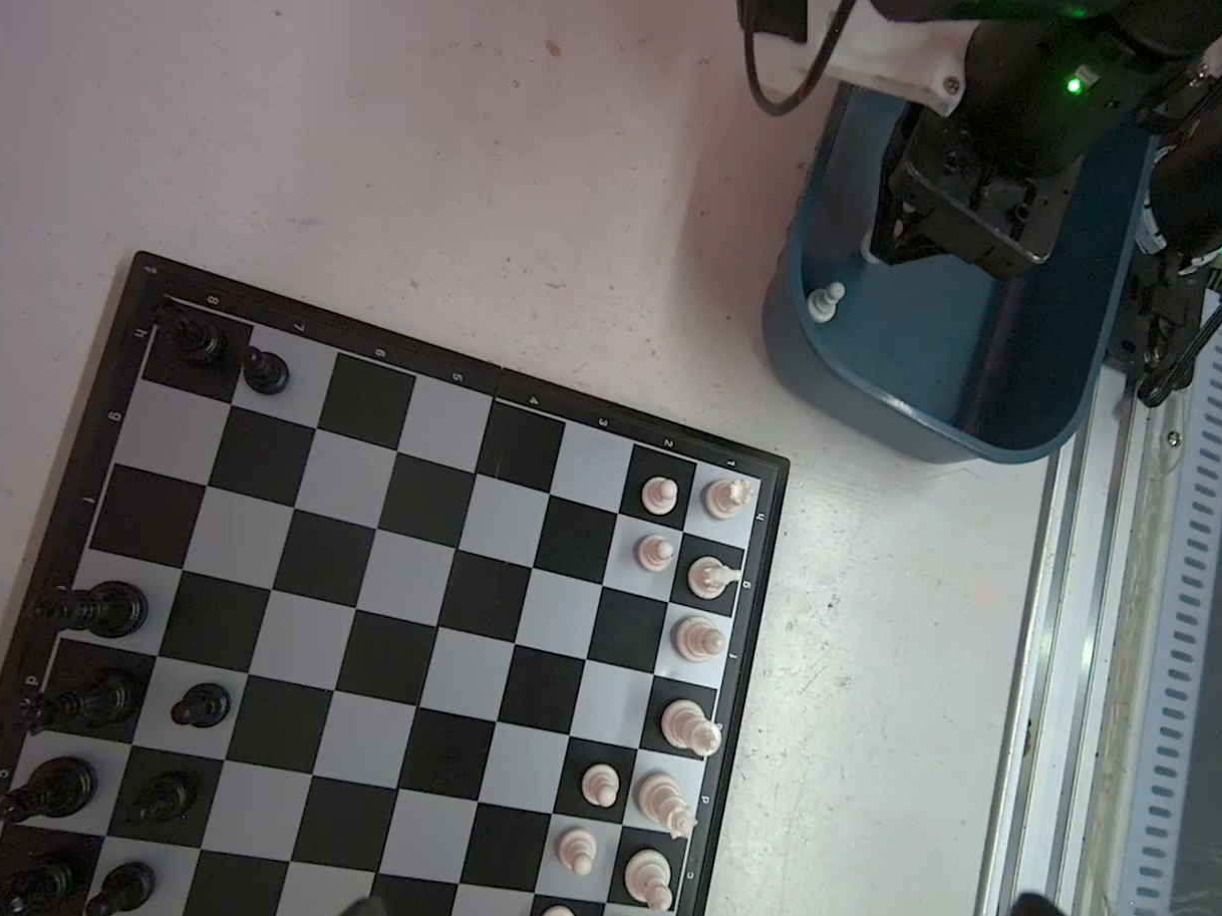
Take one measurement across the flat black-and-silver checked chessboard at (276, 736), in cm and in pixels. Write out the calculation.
True size: about 28.6 cm
Endpoints: (7, 653), (710, 870)
Apparent size = sqrt((710 - 7)^2 + (870 - 653)^2) = 736 px
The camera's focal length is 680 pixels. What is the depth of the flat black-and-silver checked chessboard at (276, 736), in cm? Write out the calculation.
Depth = focal length * true size / apparent size = 680 * 28.6 / 736 = 26.4 cm
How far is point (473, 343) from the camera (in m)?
0.310
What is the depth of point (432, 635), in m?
0.283
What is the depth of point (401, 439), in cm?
28.4
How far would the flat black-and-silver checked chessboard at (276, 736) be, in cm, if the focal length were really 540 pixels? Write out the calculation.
Depth = focal length * true size / apparent size = 540 * 28.6 / 736 = 21.0 cm
